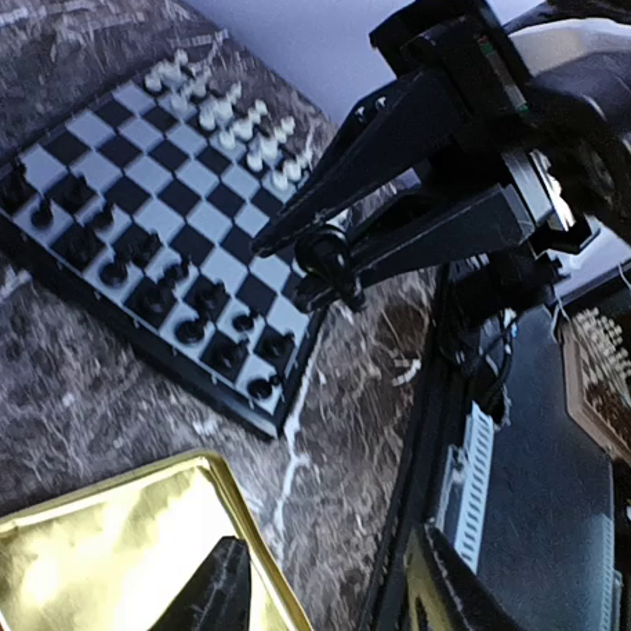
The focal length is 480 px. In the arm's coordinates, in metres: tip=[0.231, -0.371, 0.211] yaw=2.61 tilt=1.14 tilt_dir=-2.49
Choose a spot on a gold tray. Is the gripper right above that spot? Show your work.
Gold tray: pixel (102, 555)
Where the gripper would land: (105, 551)
Error right in the image ~ -0.001 m
Error up in the image ~ -0.002 m
Image right, in the arm's axes = (cos(yaw), sin(yaw)) = (cos(2.61), sin(2.61)) = (-0.862, 0.507)
Image up, in the arm's axes = (-sin(yaw), cos(yaw)) = (-0.507, -0.862)
Move = error right * image right + error up * image up = -0.001 * (-0.862, 0.507) + (-0.002) * (-0.507, -0.862) = (0.002, 0.001) m
Target = tip + move = (0.231, -0.371) + (0.002, 0.001) = (0.233, -0.370) m
Length of the move = sqrt(0.002**2 + 0.001**2) = 0.002 m
Lined up (within 0.02 m)? 0.002 < 0.02, so yes
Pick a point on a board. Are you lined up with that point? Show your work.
Board: pixel (133, 206)
Where the gripper would land: (105, 551)
Error right in the image ~ -0.029 m (measured in the arm's xy plane; from this camera angle, the point appears right of the landing spot)
Error up in the image ~ 0.235 m
Image right, in the arm's axes = (cos(yaw), sin(yaw)) = (cos(2.61), sin(2.61)) = (-0.862, 0.507)
Image up, in the arm's axes = (-sin(yaw), cos(yaw)) = (-0.507, -0.862)
Move = error right * image right + error up * image up = -0.029 * (-0.862, 0.507) + 0.235 * (-0.507, -0.862) = (-0.094, -0.217) m
Target = tip + move = (0.231, -0.371) + (-0.094, -0.217) = (0.137, -0.588) m
Length of the move = sqrt((-0.094)**2 + (-0.217)**2) = 0.236 m
Lined up (within 0.02 m)? 0.236 >= 0.02, so no
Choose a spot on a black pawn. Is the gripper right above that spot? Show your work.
Black pawn: pixel (42, 217)
Where the gripper would land: (105, 551)
Error right in the image ~ -0.089 m
Error up in the image ~ 0.194 m
Image right, in the arm's axes = (cos(yaw), sin(yaw)) = (cos(2.61), sin(2.61)) = (-0.862, 0.507)
Image up, in the arm's axes = (-sin(yaw), cos(yaw)) = (-0.507, -0.862)
Move = error right * image right + error up * image up = -0.089 * (-0.862, 0.507) + 0.194 * (-0.507, -0.862) = (-0.022, -0.212) m
Target = tip + move = (0.231, -0.371) + (-0.022, -0.212) = (0.209, -0.583) m
Length of the move = sqrt((-0.022)**2 + (-0.212)**2) = 0.213 m
Lined up (within 0.02 m)? 0.213 >= 0.02, so no
